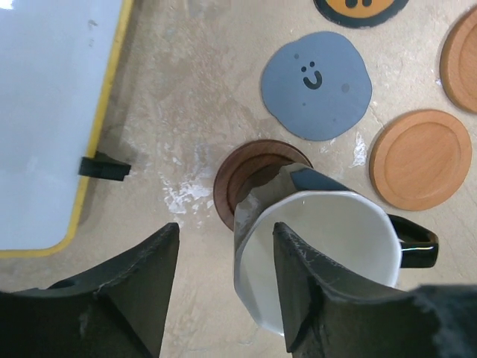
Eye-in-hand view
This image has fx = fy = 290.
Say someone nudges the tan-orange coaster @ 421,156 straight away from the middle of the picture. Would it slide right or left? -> right
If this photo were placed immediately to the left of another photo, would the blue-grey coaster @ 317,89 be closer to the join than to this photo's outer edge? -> yes
